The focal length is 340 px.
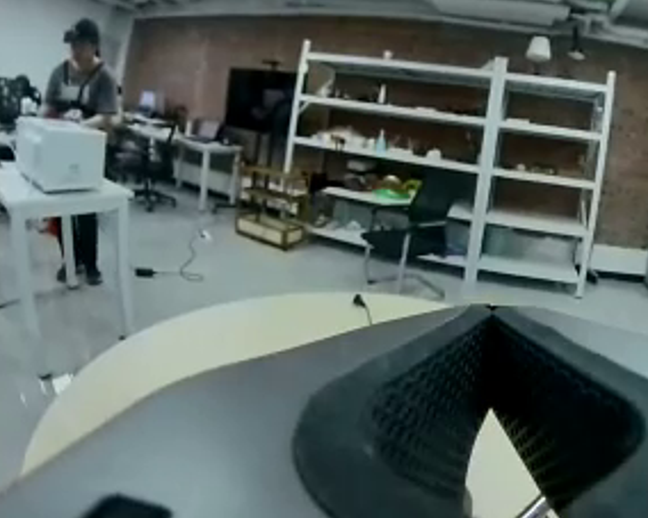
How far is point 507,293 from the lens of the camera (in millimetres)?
2614

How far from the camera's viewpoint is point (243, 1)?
4.071 m

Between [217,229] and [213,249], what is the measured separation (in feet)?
1.789

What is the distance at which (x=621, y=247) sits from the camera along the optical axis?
8.492ft

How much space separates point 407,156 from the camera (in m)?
2.910

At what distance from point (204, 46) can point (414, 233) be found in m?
4.273

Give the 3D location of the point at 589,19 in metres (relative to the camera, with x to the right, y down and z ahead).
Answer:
(2.146, -2.005, 1.834)

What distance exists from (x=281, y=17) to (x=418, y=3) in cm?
184.3

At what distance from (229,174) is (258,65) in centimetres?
144.4

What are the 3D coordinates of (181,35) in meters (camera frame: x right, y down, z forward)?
(-2.447, -3.088, 4.857)

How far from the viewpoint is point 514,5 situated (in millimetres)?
2112

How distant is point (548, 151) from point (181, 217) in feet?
12.676

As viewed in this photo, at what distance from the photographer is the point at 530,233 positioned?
2917 mm

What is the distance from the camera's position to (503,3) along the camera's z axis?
215.7 centimetres

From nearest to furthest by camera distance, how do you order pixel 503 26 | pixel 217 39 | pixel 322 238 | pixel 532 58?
pixel 532 58, pixel 503 26, pixel 322 238, pixel 217 39

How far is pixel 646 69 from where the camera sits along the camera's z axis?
191.6cm

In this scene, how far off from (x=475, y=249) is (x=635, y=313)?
4.683 feet

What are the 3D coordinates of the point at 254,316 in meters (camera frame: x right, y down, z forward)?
(-0.160, 0.131, 0.883)

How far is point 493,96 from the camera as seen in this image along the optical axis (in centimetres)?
231.2

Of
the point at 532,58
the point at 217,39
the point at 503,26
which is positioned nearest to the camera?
the point at 532,58

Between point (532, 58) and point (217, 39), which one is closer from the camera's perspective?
point (532, 58)

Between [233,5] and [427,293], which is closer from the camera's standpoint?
[427,293]

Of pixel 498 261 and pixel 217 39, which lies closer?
pixel 498 261
